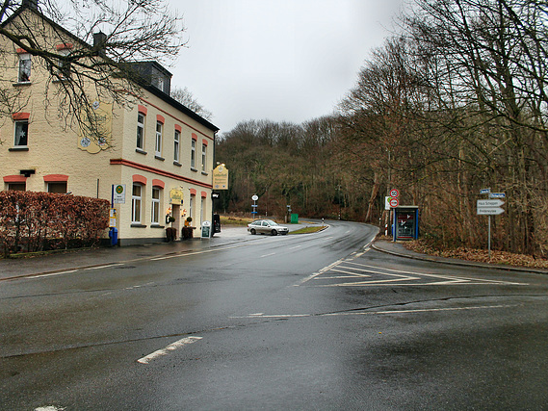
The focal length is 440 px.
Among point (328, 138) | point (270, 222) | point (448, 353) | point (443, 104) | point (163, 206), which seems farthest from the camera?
point (328, 138)

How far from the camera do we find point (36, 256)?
15333mm

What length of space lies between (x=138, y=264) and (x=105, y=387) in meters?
10.8

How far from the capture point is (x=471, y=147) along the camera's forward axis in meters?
20.3

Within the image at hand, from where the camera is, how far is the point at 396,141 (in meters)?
28.0

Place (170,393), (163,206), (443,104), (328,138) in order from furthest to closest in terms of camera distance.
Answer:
(328,138)
(163,206)
(443,104)
(170,393)

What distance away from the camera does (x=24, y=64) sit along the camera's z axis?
2248 cm

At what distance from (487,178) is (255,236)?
2197 centimetres

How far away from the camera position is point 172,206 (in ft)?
89.3

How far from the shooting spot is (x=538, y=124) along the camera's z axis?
57.9 feet

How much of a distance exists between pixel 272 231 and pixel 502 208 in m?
28.0

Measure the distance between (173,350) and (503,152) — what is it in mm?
18847

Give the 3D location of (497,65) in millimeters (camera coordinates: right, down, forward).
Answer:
(8323, -5205, 16540)

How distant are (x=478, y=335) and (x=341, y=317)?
195 cm

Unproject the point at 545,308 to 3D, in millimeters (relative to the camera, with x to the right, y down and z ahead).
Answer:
(4902, 1862, 8031)

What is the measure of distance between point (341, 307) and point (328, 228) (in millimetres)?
48491

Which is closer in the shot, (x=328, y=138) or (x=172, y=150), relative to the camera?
(x=172, y=150)

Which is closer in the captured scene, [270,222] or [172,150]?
[172,150]

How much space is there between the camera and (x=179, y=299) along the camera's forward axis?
803 cm

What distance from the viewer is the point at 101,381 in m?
3.97

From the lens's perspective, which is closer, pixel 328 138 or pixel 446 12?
pixel 446 12

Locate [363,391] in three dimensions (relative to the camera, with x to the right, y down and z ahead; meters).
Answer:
(0.79, 1.64, 3.89)

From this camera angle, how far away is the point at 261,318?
22.0 ft
